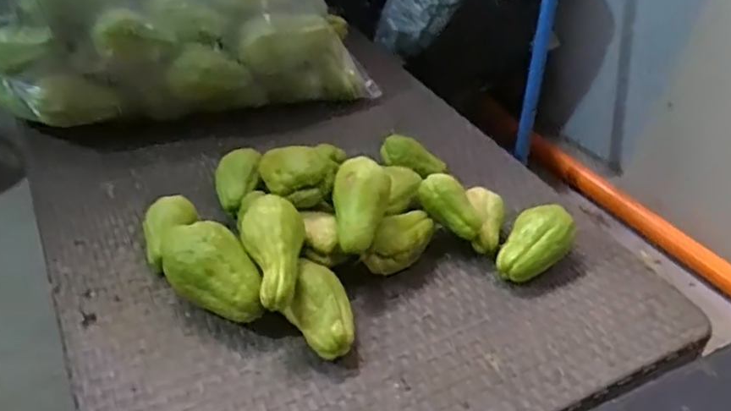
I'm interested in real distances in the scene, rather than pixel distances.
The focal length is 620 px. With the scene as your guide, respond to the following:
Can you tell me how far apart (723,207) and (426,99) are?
88.4 centimetres

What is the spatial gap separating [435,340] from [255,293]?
0.221 metres

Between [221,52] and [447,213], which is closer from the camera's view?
[447,213]

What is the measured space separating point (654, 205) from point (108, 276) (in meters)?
1.353

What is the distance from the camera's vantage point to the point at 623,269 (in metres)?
0.866

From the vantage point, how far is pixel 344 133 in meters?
1.140

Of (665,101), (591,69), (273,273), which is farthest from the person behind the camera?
(591,69)

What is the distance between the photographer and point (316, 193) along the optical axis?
821 millimetres

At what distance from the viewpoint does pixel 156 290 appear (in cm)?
76.9

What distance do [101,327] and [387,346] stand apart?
334mm

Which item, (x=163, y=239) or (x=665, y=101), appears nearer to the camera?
(x=163, y=239)

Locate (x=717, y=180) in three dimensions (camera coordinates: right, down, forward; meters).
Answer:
(0.857, -0.061, 1.516)

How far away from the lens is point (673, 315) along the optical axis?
79.3cm

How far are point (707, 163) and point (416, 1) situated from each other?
83.1 centimetres

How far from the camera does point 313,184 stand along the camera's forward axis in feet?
2.687

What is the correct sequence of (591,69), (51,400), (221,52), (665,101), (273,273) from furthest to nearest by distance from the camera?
(591,69) → (665,101) → (51,400) → (221,52) → (273,273)

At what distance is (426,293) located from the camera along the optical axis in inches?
31.80

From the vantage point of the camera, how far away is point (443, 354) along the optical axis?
724 mm

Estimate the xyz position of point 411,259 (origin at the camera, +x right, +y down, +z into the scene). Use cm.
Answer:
(6.0, 7.0, 80.5)

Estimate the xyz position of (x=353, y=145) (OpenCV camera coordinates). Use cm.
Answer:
(-2.3, -11.2, 116.6)

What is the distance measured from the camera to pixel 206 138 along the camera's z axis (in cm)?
105.7

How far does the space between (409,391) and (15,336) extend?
1160mm

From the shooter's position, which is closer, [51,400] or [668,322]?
[668,322]
